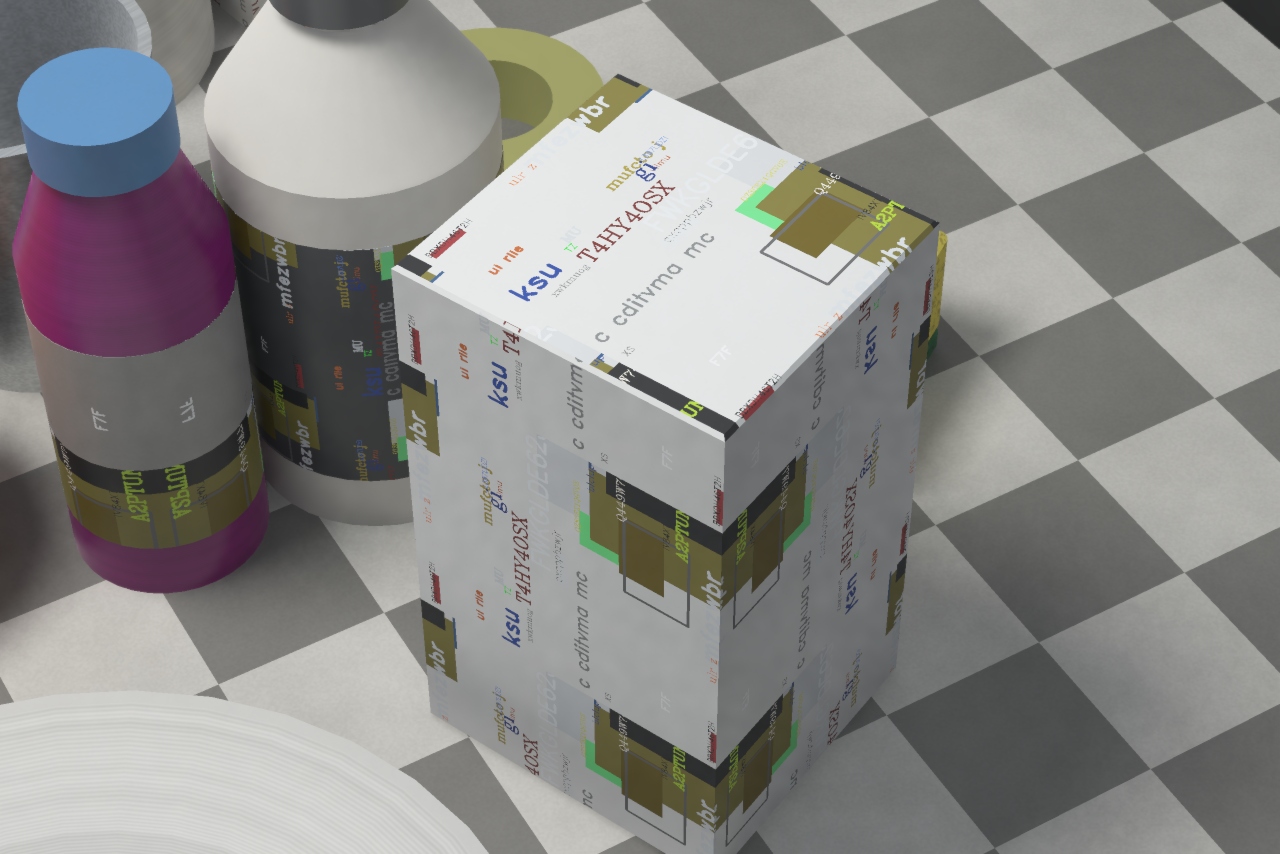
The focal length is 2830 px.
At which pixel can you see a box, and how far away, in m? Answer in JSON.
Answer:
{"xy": [663, 461], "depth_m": 0.493}

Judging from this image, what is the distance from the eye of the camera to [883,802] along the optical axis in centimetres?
58.6

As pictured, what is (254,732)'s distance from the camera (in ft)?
1.897

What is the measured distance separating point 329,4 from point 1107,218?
0.786ft

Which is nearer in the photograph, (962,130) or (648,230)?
(648,230)

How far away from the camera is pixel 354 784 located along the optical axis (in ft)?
1.870

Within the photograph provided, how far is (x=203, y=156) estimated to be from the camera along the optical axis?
728 millimetres

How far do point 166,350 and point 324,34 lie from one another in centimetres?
7.2

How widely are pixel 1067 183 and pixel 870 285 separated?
0.751 ft

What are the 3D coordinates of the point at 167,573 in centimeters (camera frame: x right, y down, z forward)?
(-10.4, 3.2, 62.1)

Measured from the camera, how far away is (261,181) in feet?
1.876

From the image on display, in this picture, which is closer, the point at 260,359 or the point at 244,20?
the point at 260,359

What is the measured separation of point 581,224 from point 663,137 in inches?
1.13

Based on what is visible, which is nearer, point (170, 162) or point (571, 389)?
point (571, 389)

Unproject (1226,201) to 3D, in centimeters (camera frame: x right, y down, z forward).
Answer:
(14.8, -5.7, 71.5)

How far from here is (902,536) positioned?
0.576 metres

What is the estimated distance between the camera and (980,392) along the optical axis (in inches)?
26.31

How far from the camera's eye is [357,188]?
1.864 feet
